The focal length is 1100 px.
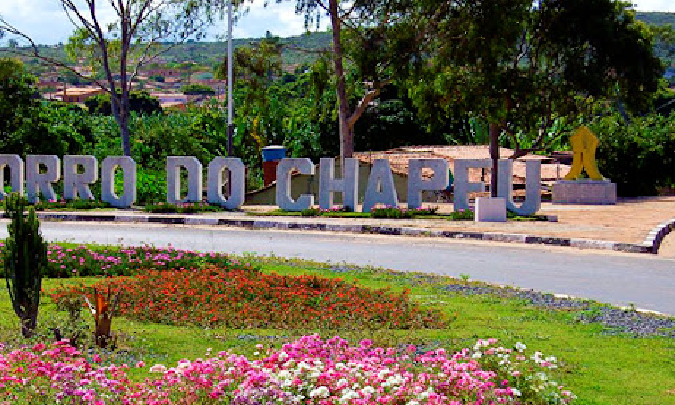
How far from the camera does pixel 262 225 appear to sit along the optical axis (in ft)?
85.0

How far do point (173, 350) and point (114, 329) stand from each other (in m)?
1.29

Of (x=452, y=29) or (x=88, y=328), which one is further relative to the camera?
(x=452, y=29)

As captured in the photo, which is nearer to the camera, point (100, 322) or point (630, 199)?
point (100, 322)

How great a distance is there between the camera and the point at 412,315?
1146 cm

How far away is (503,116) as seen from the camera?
109ft

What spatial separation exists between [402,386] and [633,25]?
34.0m

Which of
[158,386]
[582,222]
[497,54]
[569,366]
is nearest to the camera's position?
[158,386]

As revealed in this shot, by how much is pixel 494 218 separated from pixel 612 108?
29477 mm

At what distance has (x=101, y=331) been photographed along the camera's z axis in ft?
30.6

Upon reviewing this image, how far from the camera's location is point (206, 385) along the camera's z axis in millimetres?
6774

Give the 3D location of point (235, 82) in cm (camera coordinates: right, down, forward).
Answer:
(-317, -374, 3413)

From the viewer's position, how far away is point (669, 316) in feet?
38.4

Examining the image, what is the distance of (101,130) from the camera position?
156 ft

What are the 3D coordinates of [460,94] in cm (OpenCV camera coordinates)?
(376, -330, 3370)

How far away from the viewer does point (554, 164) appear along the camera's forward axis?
148 feet

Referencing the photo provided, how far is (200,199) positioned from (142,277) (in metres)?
16.4

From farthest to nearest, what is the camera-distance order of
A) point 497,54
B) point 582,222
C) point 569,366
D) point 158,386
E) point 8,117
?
point 8,117
point 497,54
point 582,222
point 569,366
point 158,386

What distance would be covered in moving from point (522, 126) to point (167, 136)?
13049 millimetres

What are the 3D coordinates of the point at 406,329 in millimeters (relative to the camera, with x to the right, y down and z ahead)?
(688, 1262, 10895)

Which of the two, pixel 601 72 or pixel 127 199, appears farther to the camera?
pixel 601 72

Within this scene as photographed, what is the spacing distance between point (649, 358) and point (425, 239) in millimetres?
13436

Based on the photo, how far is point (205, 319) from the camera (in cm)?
1118
